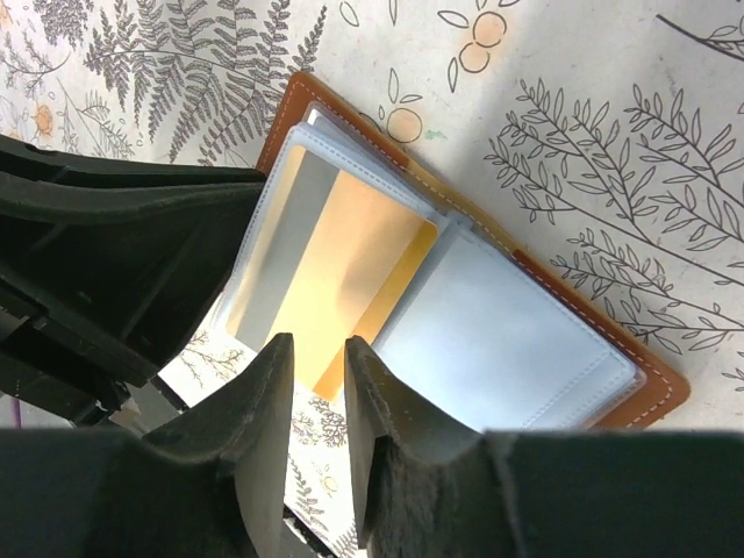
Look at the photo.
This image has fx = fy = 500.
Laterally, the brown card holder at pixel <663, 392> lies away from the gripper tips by 95mm right.
